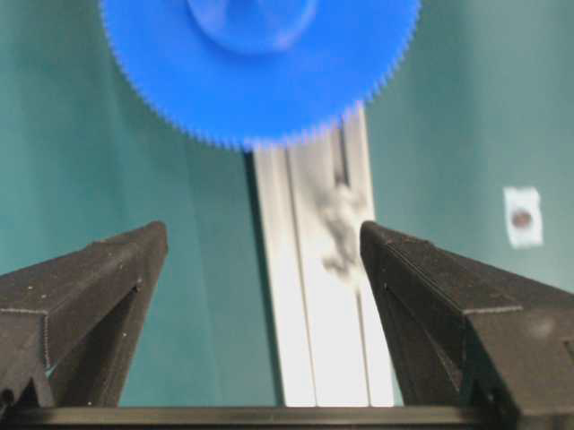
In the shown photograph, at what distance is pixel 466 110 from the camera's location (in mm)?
319

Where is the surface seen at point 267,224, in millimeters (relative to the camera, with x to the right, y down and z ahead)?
(-5, 7, 321)

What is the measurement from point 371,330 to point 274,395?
8.6 cm

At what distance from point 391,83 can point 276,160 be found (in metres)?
0.078

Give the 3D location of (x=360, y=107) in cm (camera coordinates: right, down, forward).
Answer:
(4.5, -5.5, 30.4)

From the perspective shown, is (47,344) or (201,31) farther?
(201,31)

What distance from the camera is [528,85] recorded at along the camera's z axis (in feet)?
1.025

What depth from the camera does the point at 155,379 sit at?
1.228 feet

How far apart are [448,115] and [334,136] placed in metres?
0.069

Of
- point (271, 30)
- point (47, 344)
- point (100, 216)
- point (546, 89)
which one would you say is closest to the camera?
point (47, 344)

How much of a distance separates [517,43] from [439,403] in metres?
0.249

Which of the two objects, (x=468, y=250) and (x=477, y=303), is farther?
(x=468, y=250)

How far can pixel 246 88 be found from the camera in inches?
11.06

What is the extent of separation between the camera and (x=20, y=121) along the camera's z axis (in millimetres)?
355

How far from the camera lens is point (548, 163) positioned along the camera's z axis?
0.318m

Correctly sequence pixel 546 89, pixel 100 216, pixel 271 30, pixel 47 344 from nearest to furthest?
pixel 47 344
pixel 271 30
pixel 546 89
pixel 100 216

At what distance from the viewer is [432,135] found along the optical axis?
0.324 metres

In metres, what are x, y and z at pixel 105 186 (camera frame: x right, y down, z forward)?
(-0.107, -0.015, 0.356)

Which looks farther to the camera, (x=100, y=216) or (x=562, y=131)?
(x=100, y=216)

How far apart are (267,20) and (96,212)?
17.0 cm

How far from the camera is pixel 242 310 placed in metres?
0.359

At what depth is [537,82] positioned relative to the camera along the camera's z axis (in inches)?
12.26

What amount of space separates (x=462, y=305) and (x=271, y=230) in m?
0.227
